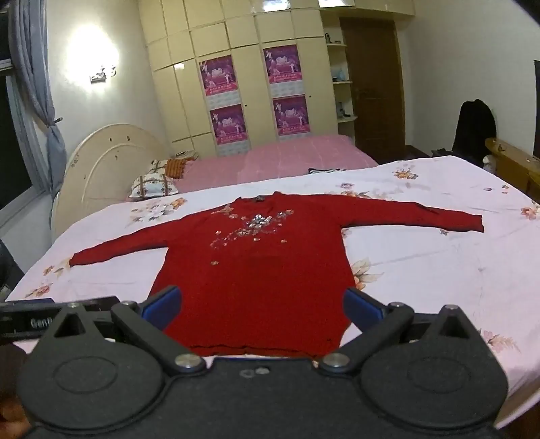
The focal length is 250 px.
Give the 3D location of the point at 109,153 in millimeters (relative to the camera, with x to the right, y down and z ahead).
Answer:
(-1291, -646, 1717)

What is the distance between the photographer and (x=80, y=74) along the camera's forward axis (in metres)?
1.28

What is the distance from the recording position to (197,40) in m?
2.25

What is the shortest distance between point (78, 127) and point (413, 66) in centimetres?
386.6

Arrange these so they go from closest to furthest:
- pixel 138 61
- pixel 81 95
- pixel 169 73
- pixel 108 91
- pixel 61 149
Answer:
1. pixel 61 149
2. pixel 81 95
3. pixel 108 91
4. pixel 138 61
5. pixel 169 73

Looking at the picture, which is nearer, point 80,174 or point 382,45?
point 80,174

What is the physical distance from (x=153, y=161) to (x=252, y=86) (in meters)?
1.41

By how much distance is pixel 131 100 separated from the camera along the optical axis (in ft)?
6.81

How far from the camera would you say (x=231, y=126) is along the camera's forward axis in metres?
2.79

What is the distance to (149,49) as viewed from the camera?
225.5cm

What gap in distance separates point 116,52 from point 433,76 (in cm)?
356.1

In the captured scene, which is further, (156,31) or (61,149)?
(156,31)

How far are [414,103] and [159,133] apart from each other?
3.44 metres

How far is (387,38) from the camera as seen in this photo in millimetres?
2490

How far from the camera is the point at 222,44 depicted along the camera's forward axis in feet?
7.52

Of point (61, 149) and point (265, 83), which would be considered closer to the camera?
point (61, 149)

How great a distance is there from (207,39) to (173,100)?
0.86 metres

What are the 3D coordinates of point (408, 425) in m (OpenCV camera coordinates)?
(0.030, 0.040, 0.034)

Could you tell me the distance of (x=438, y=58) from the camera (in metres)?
1.85

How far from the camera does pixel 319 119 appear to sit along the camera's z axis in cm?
275.0

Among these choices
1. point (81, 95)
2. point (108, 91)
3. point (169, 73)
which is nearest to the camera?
point (81, 95)

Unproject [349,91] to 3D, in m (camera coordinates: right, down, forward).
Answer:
(1.142, -1.922, 2.917)

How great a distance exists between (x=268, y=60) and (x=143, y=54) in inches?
59.92
